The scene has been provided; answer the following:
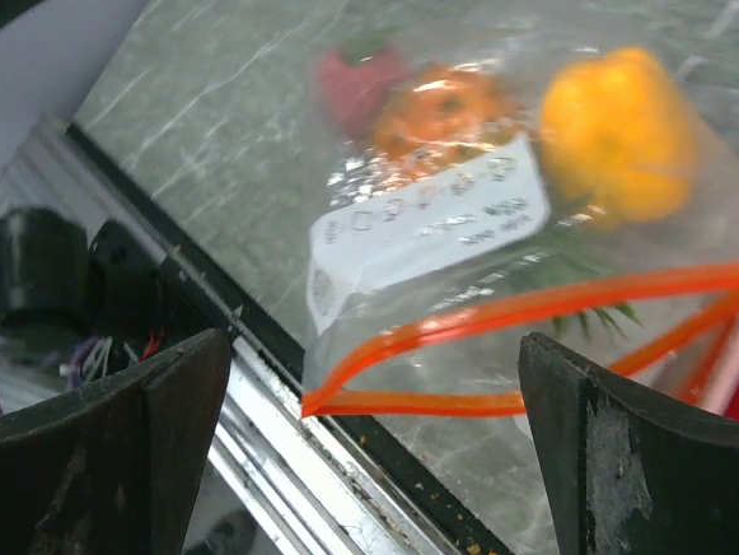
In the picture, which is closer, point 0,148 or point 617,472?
point 617,472

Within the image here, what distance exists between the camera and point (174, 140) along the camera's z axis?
488 mm

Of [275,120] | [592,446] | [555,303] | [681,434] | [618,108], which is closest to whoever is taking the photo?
[681,434]

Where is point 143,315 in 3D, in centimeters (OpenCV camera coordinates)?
(-18.5, 3.1, 41.6)

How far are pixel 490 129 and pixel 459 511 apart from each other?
0.238m

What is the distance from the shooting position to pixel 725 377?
20.0 cm

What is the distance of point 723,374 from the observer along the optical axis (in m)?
0.201

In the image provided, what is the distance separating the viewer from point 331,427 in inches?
14.46

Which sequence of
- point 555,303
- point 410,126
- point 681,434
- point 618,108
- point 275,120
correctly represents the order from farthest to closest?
point 275,120, point 410,126, point 618,108, point 555,303, point 681,434

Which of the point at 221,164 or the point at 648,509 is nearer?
the point at 648,509

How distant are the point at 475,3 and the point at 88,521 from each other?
16.14 inches

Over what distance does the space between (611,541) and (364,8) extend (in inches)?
17.28

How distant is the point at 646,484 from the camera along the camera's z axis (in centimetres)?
7.2

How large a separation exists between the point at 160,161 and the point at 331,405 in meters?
0.353

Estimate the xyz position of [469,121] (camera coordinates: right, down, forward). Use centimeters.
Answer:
(5.0, -7.8, 24.9)

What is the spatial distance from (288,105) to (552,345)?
1.228ft

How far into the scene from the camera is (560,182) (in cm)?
24.2

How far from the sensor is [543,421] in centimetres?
12.2

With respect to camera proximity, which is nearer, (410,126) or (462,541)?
(410,126)

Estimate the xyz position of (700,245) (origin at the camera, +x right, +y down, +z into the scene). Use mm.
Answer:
(196, -19, 286)

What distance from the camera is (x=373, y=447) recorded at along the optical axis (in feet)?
1.154

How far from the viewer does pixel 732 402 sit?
21.6 cm

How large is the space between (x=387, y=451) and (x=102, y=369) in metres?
0.279
